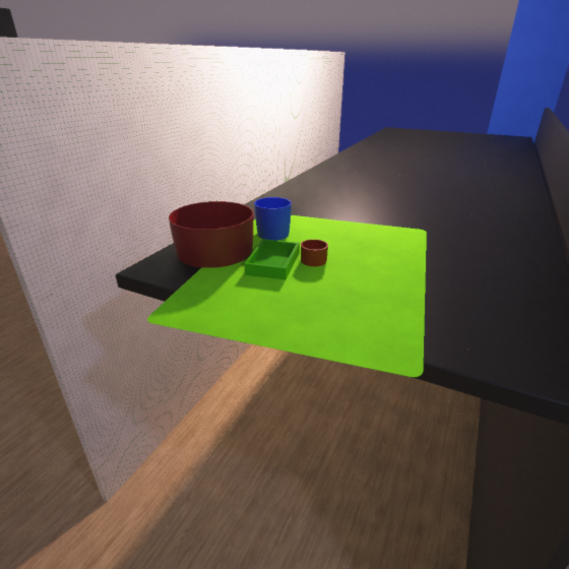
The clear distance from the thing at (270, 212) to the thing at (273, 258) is 4 centimetres.
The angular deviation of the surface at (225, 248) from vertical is 4 deg.
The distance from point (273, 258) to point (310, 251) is 7 centimetres.
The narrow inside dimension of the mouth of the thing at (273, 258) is 6 centimetres.
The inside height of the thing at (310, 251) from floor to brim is 3 centimetres.
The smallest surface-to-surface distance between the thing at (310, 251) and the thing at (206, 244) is 10 centimetres.
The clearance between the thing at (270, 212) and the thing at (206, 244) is 3 centimetres.
